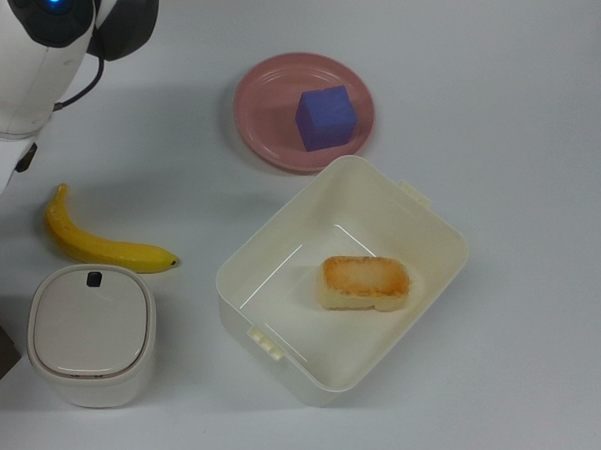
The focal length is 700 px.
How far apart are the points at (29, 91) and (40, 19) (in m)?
0.06
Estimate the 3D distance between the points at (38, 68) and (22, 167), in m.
0.27
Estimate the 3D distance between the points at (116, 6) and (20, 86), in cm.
12.6
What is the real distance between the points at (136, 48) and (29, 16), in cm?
16.2
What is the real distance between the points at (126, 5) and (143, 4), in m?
0.02
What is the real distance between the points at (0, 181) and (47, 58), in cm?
13.5
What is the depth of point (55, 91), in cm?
56.2
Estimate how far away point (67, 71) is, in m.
0.55
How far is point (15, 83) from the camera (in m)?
0.54
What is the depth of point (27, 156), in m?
0.76
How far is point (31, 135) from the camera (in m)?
0.62
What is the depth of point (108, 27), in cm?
61.6
